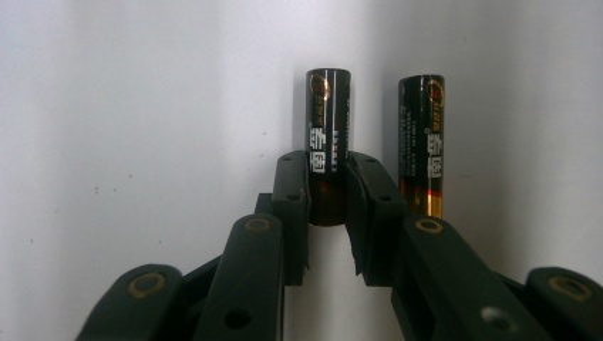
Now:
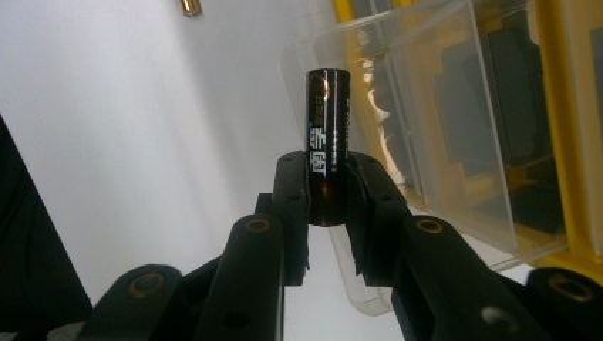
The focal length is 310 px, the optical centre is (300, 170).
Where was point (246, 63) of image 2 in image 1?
out of view
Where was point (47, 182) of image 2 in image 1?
out of view
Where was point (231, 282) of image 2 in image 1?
on the gripper
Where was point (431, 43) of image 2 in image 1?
out of view
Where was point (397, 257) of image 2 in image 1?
on the gripper
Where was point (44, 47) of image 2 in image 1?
[54, 228]
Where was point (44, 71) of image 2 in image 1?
[38, 279]
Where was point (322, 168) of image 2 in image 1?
moved
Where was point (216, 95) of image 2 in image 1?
out of view
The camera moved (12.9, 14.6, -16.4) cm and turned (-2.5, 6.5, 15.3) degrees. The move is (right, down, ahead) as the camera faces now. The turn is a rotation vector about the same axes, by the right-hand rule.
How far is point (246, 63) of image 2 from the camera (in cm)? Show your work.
In image 1: out of view, so can't triangulate
Depth by eye ≈ 29.6 cm
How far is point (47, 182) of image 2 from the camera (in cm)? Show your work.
In image 1: out of view, so can't triangulate
Depth by eye ≈ 27.9 cm
